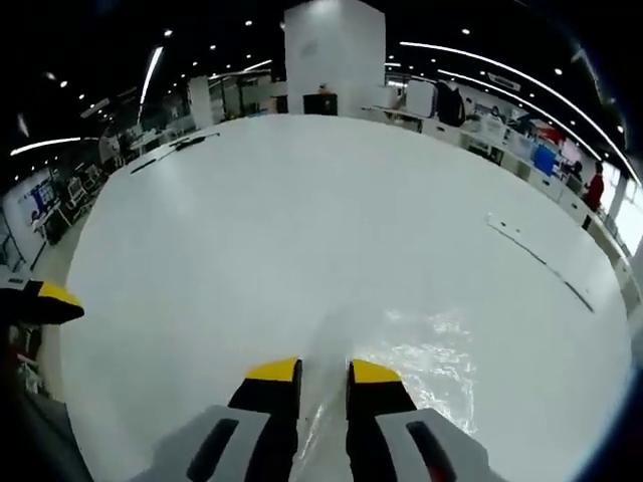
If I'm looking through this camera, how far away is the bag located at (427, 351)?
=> 13 cm
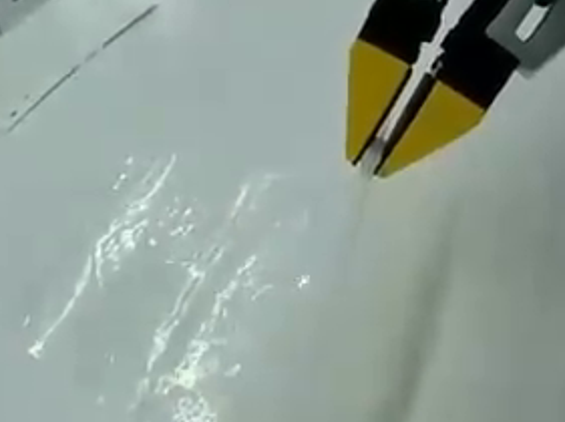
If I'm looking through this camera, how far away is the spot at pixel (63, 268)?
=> 26 cm
